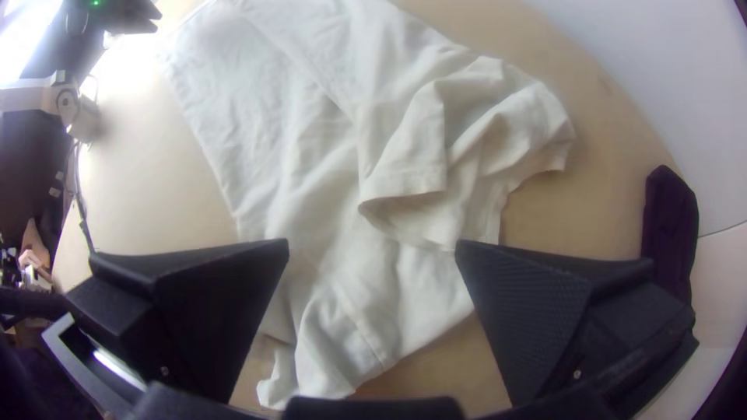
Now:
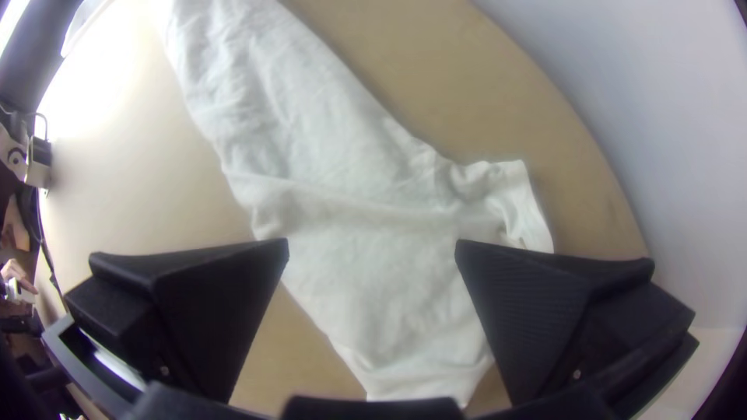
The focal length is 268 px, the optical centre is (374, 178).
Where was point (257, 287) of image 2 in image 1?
on the gripper
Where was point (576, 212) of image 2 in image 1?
[576, 81]
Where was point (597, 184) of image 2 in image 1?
[586, 67]
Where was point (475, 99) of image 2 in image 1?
[477, 13]
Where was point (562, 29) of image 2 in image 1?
out of view
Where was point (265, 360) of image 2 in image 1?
[343, 204]
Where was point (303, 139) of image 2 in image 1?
[366, 34]
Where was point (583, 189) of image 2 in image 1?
[575, 67]
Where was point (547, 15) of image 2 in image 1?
out of view
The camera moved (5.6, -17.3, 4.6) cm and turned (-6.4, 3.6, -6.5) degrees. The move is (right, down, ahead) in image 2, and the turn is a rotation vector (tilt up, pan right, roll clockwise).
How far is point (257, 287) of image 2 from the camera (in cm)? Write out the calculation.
In image 1: it moves with the camera, so can't triangulate
Depth ≈ 8.0 cm
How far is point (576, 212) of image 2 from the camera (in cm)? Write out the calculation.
In image 1: (576, 81)
Lens distortion: too large to triangulate
Depth ≈ 23.2 cm
